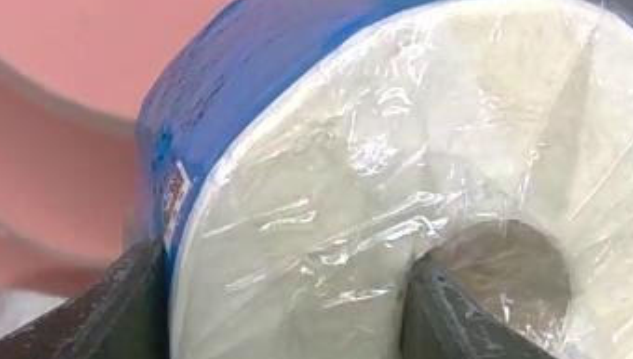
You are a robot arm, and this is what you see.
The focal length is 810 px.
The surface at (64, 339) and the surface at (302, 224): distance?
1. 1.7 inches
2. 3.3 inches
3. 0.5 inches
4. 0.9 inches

1

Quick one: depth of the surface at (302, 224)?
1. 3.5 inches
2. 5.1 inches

2

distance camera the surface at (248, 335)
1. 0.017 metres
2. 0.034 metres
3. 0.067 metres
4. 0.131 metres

4

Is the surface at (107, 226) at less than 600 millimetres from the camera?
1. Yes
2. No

1

